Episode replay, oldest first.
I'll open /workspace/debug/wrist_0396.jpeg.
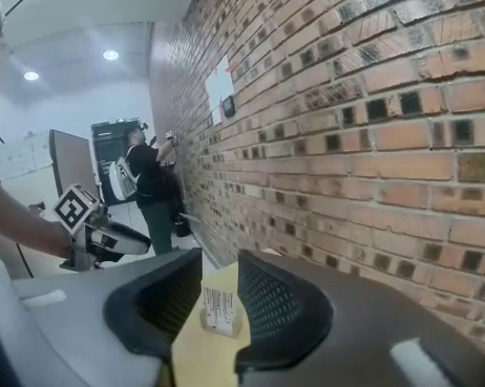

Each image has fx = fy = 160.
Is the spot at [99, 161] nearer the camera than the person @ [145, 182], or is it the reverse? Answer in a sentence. Weighing the spot at [99, 161] against the person @ [145, 182] for camera distance, the nearer is the person @ [145, 182].
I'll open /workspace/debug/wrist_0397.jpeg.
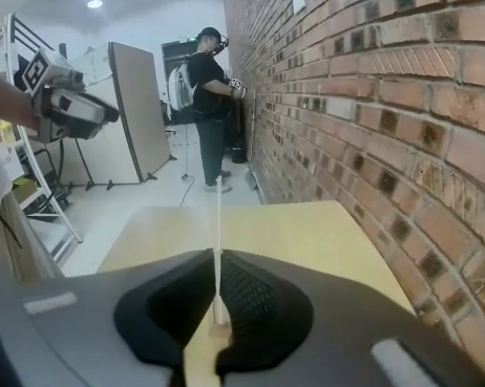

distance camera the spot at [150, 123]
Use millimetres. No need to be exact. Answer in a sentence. The camera is separated from the spot at [150, 123] by 1869 mm.
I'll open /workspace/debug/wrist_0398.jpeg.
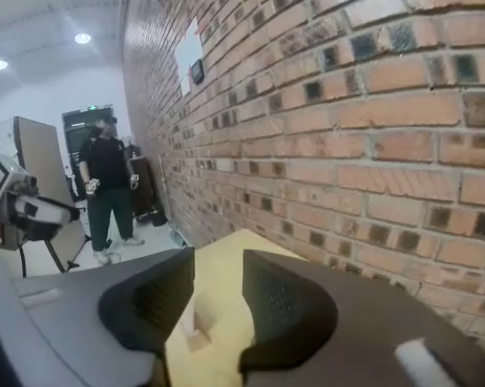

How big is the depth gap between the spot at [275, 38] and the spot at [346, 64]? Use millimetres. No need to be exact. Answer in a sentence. Depth-wise, the spot at [275, 38] exceeds the spot at [346, 64] by 64 mm.
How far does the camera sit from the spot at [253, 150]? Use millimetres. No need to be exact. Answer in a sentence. The camera sees the spot at [253, 150] at a depth of 492 mm.
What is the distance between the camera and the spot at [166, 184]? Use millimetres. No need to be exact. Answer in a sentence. The z-distance from the camera to the spot at [166, 184] is 1622 mm.
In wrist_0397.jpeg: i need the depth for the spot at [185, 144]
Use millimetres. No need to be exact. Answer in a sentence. The depth of the spot at [185, 144] is 3100 mm.
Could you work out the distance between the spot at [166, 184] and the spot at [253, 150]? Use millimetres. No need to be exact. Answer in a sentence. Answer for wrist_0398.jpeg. The real-world distance between the spot at [166, 184] and the spot at [253, 150] is approximately 1429 mm.
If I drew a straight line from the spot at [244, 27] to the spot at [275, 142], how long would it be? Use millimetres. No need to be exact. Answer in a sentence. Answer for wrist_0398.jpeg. The estimated distance from the spot at [275, 142] to the spot at [244, 27] is 368 mm.
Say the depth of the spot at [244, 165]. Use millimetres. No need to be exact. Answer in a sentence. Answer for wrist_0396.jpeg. The image puts the spot at [244, 165] at a depth of 752 mm.
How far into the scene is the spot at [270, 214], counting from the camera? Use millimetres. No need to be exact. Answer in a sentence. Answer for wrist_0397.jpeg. Along the camera's viewing axis, the spot at [270, 214] is 421 mm out.
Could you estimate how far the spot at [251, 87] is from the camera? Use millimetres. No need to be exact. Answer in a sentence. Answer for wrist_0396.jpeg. The z-distance from the camera to the spot at [251, 87] is 548 mm.
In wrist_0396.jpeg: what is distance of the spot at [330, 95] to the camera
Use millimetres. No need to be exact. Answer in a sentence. In camera coordinates, the spot at [330, 95] has a depth of 337 mm.
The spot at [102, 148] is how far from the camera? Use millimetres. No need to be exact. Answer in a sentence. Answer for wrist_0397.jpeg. The range from the camera to the spot at [102, 148] is 1485 mm.
